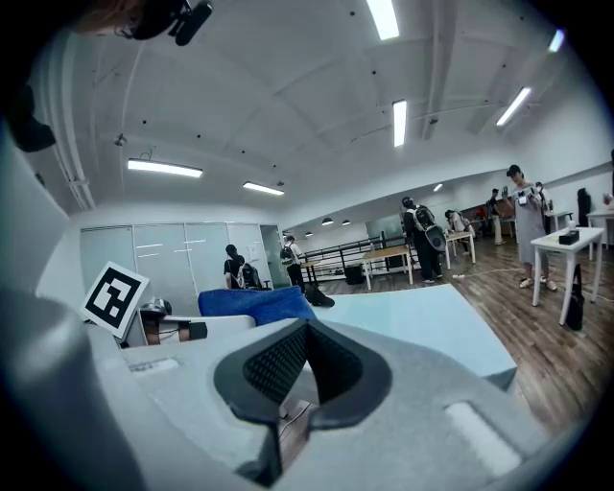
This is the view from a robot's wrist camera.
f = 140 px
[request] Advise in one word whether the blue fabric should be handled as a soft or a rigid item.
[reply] Soft
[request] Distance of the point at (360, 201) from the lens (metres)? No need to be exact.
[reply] Approx. 3.8 metres
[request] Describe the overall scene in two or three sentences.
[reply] A wide fisheye view shows a bright indoor room with white walls, strip lights on the ceiling and a wood-look floor. Several people stand around the room among light-coloured tables, some of them wearing backpacks. A gripper with dark jaws fills the foreground, in front of a pale tabletop with blue fabric at its edge.
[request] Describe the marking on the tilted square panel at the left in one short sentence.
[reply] It has a black-and-white blocky pattern like a fiducial marker, with a white border.
